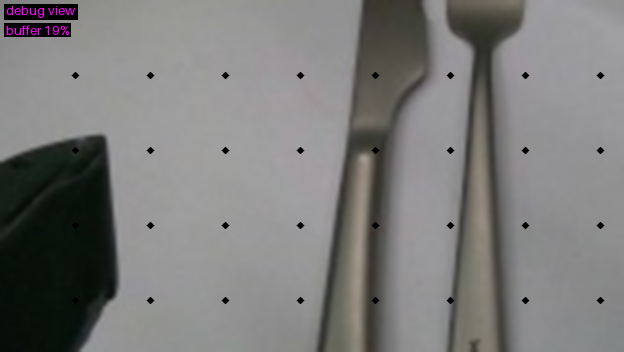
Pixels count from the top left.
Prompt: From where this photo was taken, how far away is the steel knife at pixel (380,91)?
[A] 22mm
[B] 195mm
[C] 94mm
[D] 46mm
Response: [B]

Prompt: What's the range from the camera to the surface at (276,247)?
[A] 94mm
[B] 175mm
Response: [B]

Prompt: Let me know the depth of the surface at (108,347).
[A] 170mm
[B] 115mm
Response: [A]

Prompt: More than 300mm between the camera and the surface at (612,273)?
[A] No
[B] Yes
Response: [A]

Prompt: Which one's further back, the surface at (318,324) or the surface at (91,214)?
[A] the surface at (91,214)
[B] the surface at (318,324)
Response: [B]

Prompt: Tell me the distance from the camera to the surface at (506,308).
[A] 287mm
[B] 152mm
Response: [B]

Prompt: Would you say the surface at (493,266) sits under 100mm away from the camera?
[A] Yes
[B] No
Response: [B]

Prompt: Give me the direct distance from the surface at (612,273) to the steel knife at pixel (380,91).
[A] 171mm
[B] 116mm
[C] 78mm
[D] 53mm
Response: [C]

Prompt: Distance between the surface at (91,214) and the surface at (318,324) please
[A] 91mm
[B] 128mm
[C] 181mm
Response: [A]

